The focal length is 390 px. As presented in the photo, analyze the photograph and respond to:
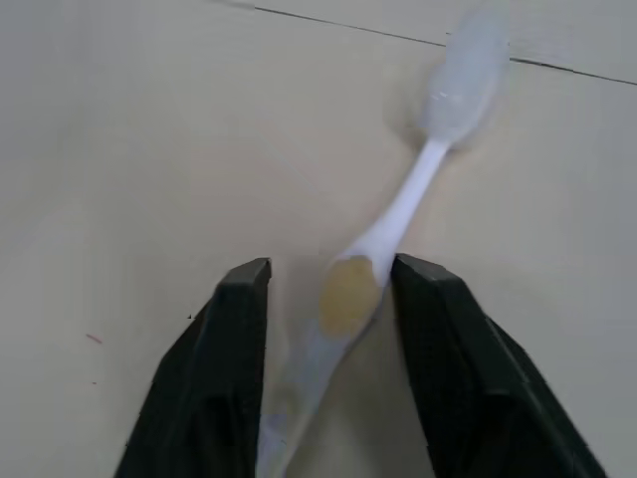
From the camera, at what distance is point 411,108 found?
0.124 meters

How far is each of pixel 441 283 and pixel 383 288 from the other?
0.019 metres

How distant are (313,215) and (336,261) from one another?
29mm

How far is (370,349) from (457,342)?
0.031m

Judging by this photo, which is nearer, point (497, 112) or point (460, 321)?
point (460, 321)

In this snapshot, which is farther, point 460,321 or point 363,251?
point 363,251

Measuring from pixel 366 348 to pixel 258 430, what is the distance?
0.100 feet

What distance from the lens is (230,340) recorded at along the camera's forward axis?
6.5 cm

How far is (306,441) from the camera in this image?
8.5 centimetres

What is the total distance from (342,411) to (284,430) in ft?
0.046

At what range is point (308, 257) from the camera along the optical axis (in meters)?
0.109

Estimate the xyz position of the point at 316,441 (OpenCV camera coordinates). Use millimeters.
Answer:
(1, 45, 86)

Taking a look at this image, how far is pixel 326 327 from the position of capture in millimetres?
87

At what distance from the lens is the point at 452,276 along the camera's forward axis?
7.6 centimetres

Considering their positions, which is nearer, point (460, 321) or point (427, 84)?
point (460, 321)

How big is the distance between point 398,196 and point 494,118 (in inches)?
1.74

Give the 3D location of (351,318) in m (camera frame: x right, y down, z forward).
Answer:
(0.008, 0.017, 0.086)

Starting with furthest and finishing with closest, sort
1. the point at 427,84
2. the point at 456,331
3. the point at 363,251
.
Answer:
1. the point at 427,84
2. the point at 363,251
3. the point at 456,331

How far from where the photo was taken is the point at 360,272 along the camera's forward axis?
88 millimetres

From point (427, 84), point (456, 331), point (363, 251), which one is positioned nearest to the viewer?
point (456, 331)

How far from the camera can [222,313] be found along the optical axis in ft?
0.228

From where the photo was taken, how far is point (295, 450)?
84 mm

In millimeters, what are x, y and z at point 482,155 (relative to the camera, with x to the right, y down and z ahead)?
(50, -25, 117)
